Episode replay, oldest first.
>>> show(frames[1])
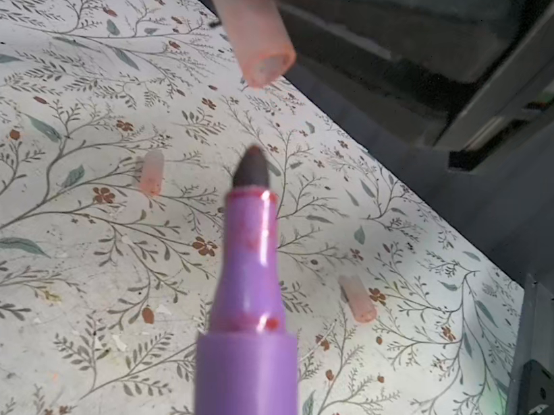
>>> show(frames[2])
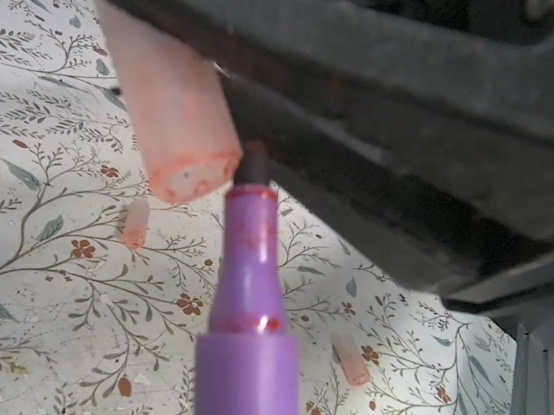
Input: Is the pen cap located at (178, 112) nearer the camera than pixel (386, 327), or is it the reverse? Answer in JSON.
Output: {"estimate": "pen cap located at (178, 112)"}
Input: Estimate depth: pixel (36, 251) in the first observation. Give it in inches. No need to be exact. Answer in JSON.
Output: {"estimate_in": 9}
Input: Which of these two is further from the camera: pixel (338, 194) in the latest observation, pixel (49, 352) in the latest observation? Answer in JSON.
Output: {"estimate": "pixel (49, 352) in the latest observation"}
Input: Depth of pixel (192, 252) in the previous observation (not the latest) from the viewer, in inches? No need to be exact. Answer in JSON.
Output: {"estimate_in": 12}
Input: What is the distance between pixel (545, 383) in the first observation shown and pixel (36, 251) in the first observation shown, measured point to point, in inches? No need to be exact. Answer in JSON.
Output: {"estimate_in": 17}
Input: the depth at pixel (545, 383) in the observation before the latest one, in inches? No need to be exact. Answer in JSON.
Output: {"estimate_in": 17}
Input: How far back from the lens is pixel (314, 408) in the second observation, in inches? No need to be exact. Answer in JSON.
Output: {"estimate_in": 11}
